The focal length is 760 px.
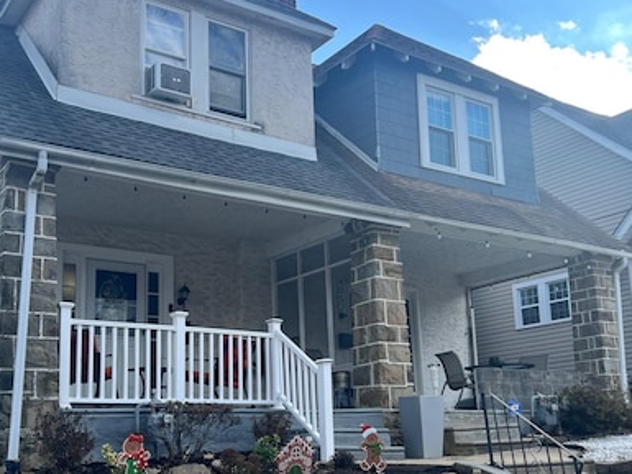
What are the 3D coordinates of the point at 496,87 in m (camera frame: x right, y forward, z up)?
(3.20, 13.93, 2.64)

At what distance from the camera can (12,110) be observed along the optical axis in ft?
26.4

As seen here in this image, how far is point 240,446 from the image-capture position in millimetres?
8160

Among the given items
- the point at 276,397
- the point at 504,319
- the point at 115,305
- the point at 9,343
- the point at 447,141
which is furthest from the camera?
the point at 504,319

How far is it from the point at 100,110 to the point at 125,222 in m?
1.93

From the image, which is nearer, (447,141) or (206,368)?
(206,368)

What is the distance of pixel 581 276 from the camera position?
13495 millimetres

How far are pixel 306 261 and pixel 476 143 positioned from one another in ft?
12.9

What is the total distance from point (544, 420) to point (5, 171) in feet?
27.8

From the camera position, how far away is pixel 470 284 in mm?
15103

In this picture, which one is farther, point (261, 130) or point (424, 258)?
point (424, 258)

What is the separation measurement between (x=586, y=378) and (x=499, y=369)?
7.79 feet

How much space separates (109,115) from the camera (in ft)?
30.8

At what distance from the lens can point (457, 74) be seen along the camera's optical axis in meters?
13.4

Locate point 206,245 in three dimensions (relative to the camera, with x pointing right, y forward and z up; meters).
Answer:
(-1.75, 11.96, -0.13)

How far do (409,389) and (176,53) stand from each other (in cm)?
560

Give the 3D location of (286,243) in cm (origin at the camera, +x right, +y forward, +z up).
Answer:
(-48, 1217, -11)

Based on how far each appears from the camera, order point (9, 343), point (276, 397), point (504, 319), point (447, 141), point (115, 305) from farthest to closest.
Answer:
point (504, 319)
point (447, 141)
point (115, 305)
point (276, 397)
point (9, 343)

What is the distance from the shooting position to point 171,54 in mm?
10434

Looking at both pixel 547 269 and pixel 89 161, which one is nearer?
pixel 89 161

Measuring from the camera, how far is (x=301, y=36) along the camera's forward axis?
1201 cm

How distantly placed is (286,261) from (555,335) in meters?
9.54

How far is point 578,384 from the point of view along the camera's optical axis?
12634 millimetres
